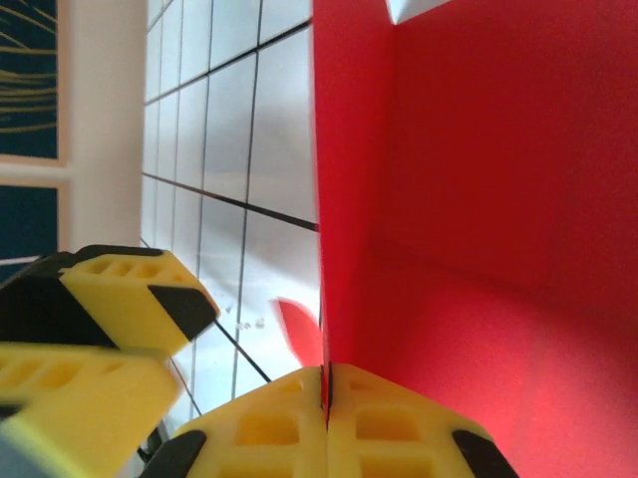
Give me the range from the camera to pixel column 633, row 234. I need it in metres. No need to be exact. 0.09 metres.
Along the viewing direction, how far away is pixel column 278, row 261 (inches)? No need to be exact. 9 inches.
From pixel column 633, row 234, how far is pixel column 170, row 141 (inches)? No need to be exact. 17 inches.
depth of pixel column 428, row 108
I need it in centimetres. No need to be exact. 13 centimetres.
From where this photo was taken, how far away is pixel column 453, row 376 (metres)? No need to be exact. 0.13 metres.
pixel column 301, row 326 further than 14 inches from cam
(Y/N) N.
